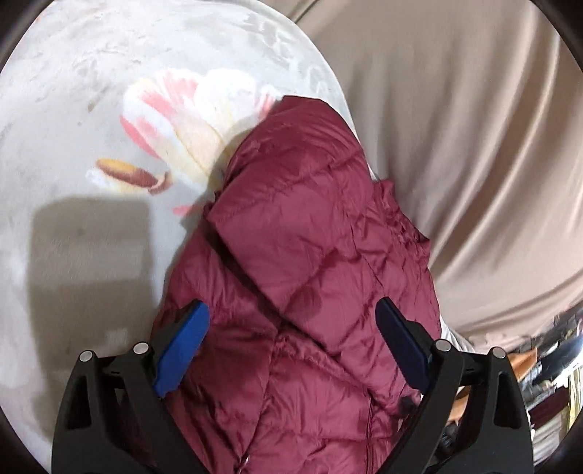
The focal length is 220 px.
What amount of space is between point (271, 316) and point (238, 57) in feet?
0.89

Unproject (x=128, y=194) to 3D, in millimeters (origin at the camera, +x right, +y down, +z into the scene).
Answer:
(-102, -26, 111)

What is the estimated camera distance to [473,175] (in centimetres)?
29.8

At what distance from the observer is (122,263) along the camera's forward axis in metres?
0.10

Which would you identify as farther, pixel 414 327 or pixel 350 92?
pixel 350 92

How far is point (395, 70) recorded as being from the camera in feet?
0.82

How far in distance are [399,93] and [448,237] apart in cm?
32.7

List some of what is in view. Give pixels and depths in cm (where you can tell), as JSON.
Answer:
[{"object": "maroon quilted puffer jacket", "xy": [321, 276]}, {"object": "white floral blanket", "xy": [91, 182]}, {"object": "beige curtain", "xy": [473, 145], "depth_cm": 26.3}]

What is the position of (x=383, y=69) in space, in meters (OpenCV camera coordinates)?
(0.144, -0.263, 0.259)

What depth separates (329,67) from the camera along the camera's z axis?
28.7 centimetres

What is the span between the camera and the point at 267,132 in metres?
0.17

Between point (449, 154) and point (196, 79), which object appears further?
point (449, 154)

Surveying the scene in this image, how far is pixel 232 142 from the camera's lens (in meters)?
0.19

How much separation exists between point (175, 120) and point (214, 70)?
8.6 centimetres

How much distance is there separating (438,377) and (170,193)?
172 millimetres

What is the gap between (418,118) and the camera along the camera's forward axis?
288mm

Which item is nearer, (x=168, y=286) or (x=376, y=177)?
(x=168, y=286)

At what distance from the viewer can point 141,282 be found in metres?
0.10
